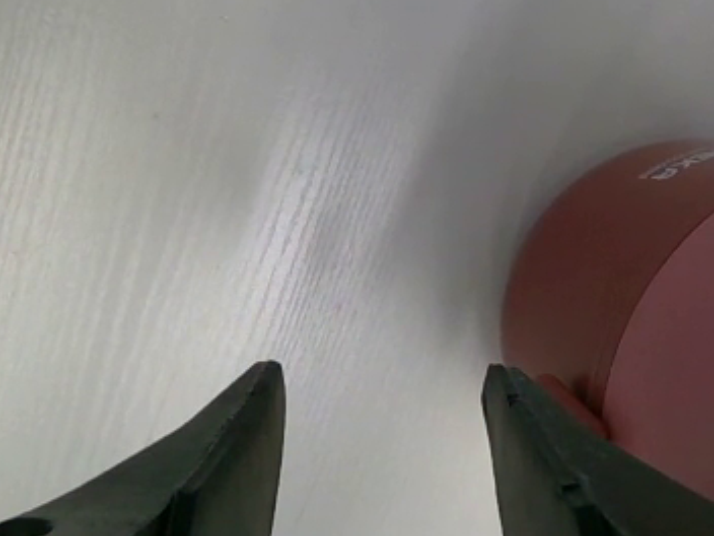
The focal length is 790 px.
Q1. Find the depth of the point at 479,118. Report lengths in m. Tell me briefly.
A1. Looking through the camera, the point at 479,118 is about 0.296 m away.

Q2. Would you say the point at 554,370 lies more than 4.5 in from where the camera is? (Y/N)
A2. Y

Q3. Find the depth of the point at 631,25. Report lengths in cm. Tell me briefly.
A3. Along the camera's viewing axis, the point at 631,25 is 30.0 cm out.

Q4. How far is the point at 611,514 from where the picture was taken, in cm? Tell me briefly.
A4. The point at 611,514 is at a depth of 7.8 cm.

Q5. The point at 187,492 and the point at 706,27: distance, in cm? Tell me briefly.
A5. The distance separating the point at 187,492 and the point at 706,27 is roughly 29.6 cm.

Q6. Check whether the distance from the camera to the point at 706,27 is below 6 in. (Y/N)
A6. N

